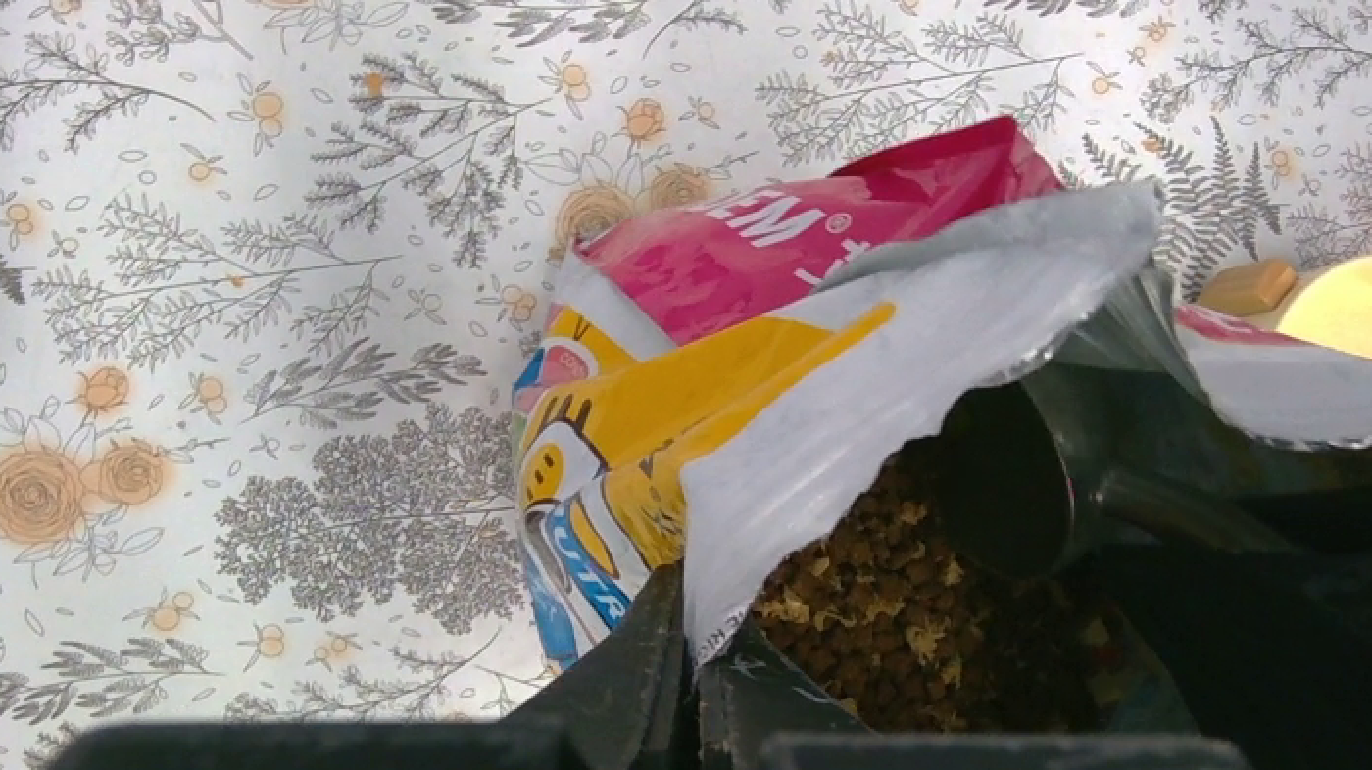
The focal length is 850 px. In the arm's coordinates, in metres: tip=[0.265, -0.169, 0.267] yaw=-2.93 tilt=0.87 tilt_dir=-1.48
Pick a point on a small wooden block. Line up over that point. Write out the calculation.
Small wooden block: pixel (1245, 292)
Spot straight below the gripper: (624, 513)
Offset right in the image ≈ 0.291 m
Offset up in the image ≈ 0.106 m
Image right, in the arm's axes = (cos(yaw), sin(yaw)) = (cos(-2.93), sin(-2.93)) = (-0.978, -0.210)
Image up, in the arm's axes = (-sin(yaw), cos(yaw)) = (0.210, -0.978)
Move = offset right × image right + offset up × image up = 0.291 × (-0.978, -0.210) + 0.106 × (0.210, -0.978) = (-0.262, -0.165) m
Goal = tip + move = (0.265, -0.169) + (-0.262, -0.165) = (0.003, -0.334) m
Length of the move = √((-0.262)² + (-0.165)²) = 0.310 m
Lined up before the move (within 0.02 m)? 0.310 ≥ 0.02, so no
